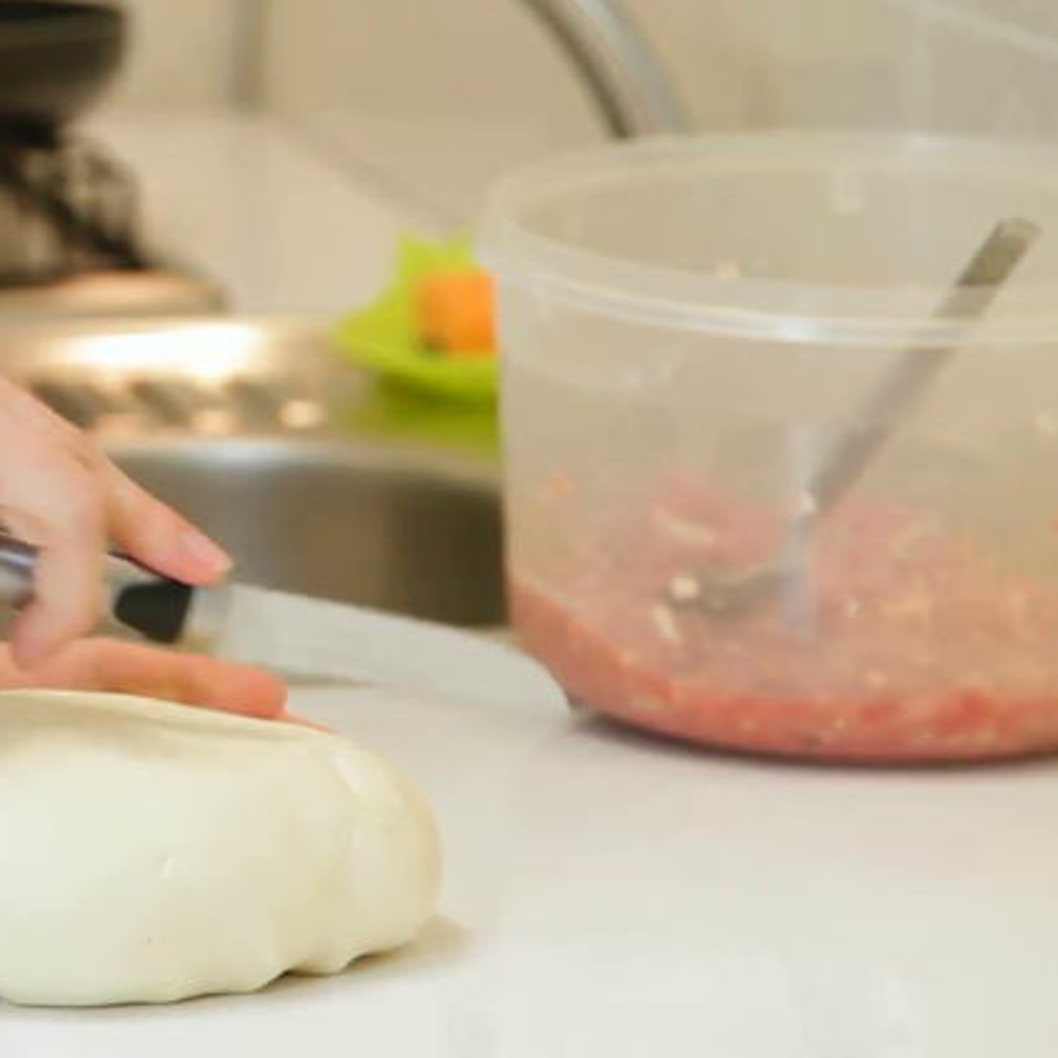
How far into the scene is the ball of dough, counting from the camera (feet)? Roughly is fine. Answer: 3 feet.
How far into the scene is the sink basin @ x=188, y=446, counting from the camera (feet)? Roughly is fine. Answer: 5 feet.
How far into the scene is pixel x=426, y=406, counting from the camera (feet)? Roughly is fine. Answer: 5 feet.
How far into the scene is the metal spoon, counting from the camera (feet)? Roughly is fine. Answer: 4 feet.
